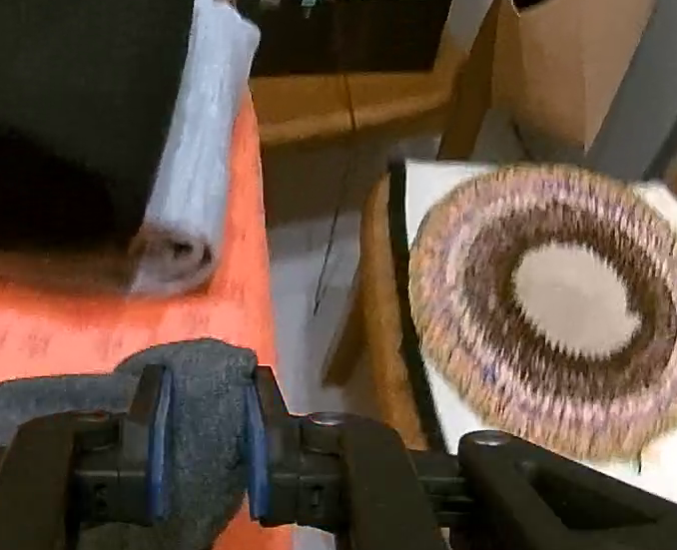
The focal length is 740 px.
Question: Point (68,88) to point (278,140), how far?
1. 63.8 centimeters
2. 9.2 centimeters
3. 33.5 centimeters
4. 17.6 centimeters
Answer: 1.

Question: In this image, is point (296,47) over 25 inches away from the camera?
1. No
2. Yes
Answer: 2.

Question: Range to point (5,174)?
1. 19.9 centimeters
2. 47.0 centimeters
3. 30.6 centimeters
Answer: 1.

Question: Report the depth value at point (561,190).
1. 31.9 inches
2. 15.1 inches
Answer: 1.

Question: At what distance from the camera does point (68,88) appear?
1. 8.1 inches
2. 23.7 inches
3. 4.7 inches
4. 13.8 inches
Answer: 1.

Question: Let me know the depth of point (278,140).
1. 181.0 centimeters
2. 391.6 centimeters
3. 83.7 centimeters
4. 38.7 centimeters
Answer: 3.

